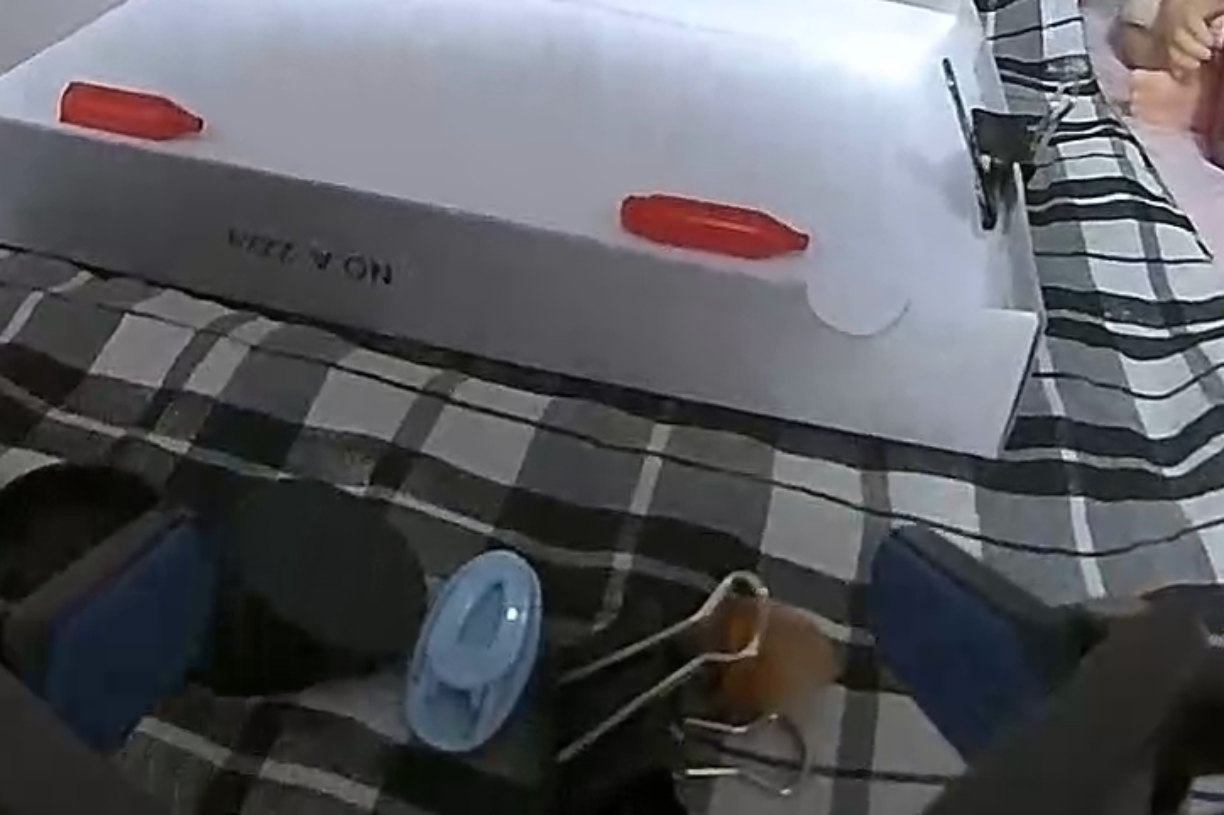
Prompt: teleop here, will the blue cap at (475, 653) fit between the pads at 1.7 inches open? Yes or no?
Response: Yes

